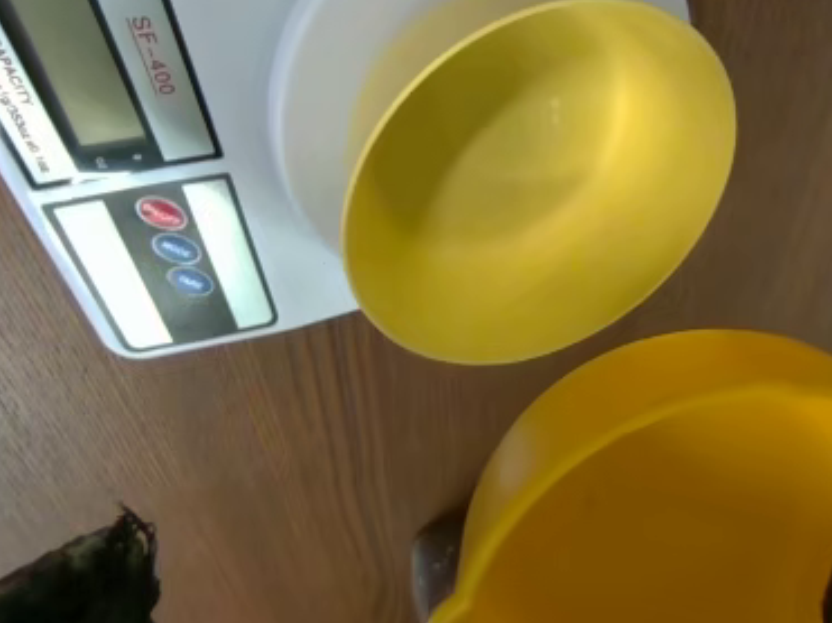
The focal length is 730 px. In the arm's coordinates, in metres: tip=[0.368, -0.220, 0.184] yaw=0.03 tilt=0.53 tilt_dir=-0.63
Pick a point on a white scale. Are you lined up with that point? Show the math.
White scale: at (153, 45)
Where the gripper would land: (250, 52)
Offset right in the picture ≈ -0.024 m
Offset up in the picture ≈ 0.005 m
Picture right, in the arm's axes = (cos(yaw), sin(yaw)) = (cos(0.03), sin(0.03)) = (1.000, 0.030)
Picture up, in the arm's axes = (-sin(yaw), cos(yaw)) = (-0.030, 1.000)
Move = offset right · picture right + offset up · picture up = -0.024 · (1.000, 0.030) + 0.005 · (-0.030, 1.000) = (-0.024, 0.004) m
New position = tip + move = (0.368, -0.220) + (-0.024, 0.004) = (0.344, -0.216) m
Length of the move = √((-0.024)² + 0.004²) = 0.024 m
Lined up (within 0.02 m)? 0.024 ≥ 0.02, so no
